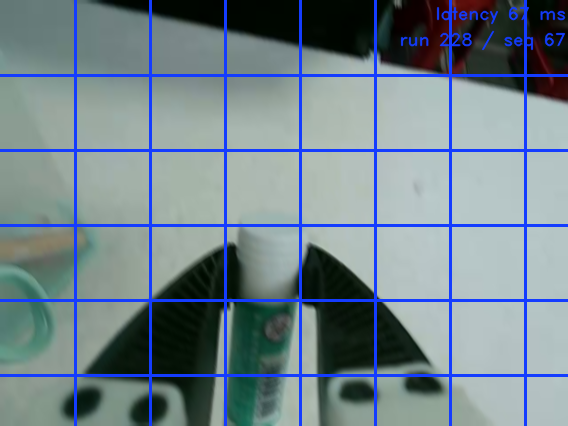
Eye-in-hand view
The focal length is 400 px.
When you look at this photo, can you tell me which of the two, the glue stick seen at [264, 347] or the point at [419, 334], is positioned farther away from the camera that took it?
the point at [419, 334]
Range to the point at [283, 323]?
about 14.1 cm
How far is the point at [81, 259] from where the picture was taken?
about 34.6 cm
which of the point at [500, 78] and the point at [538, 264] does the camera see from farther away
the point at [500, 78]
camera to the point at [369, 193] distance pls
about 41.6 cm
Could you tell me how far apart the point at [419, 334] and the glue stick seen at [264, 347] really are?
about 25.6 cm
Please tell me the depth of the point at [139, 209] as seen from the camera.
about 37.1 cm
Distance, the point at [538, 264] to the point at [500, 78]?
about 136.6 cm
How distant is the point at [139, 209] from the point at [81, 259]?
about 6.4 cm
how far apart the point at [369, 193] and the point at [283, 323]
about 29.3 cm
